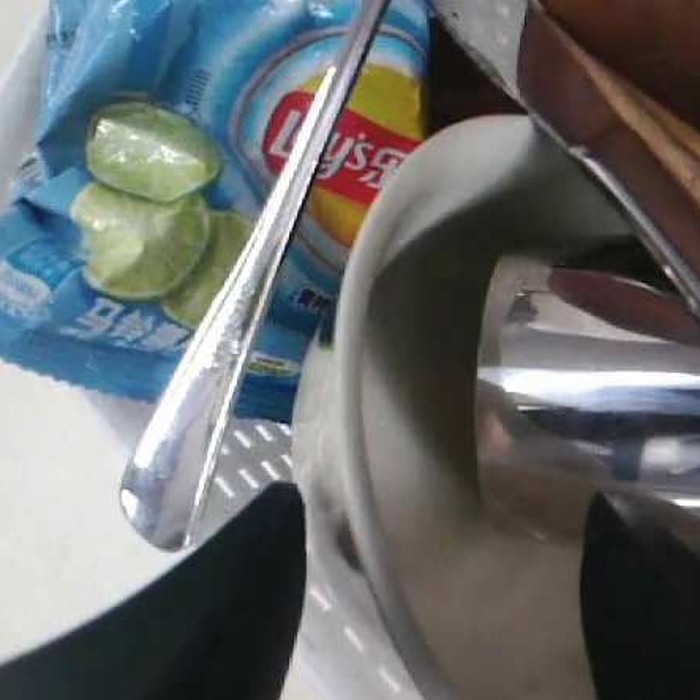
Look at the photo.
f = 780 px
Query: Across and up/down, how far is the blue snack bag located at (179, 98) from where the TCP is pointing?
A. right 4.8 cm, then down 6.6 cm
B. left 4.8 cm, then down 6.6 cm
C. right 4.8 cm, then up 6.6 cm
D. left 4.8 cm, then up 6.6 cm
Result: D
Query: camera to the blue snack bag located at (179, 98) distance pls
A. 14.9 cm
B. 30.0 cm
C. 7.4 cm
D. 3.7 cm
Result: A
